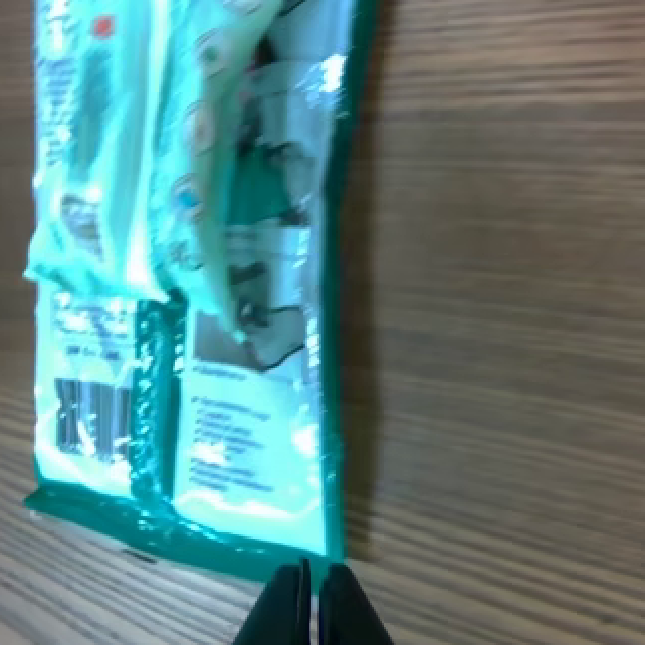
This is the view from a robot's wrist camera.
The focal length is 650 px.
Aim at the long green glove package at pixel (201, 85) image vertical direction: Up
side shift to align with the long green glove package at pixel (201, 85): Left by 30 mm
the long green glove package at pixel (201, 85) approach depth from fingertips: 112 mm
